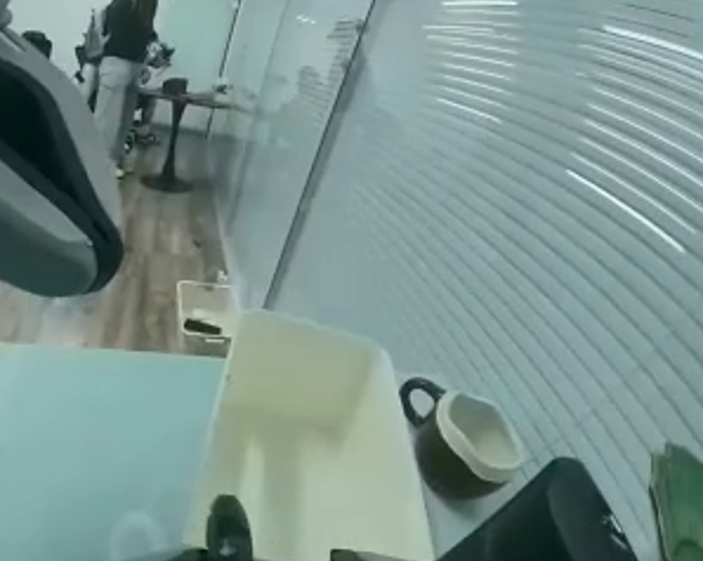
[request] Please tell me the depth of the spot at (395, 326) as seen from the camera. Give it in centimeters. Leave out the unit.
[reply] 66.7
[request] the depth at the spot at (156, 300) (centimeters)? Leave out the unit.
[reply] 149.3
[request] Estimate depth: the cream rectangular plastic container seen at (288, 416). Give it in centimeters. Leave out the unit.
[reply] 29.3
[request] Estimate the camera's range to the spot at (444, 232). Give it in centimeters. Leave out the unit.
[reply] 60.1
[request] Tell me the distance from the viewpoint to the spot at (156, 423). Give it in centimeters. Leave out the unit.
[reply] 24.3
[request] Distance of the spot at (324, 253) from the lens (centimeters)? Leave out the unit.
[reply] 97.4
